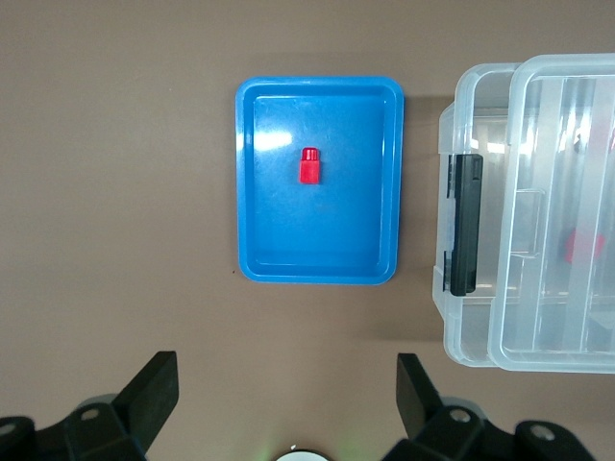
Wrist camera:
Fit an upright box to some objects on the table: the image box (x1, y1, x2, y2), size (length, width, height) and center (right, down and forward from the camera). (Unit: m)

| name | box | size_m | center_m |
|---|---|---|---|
| blue plastic tray | [235, 77, 404, 284] | [0.330, 0.264, 0.028] | [0.016, -0.077, 0.618] |

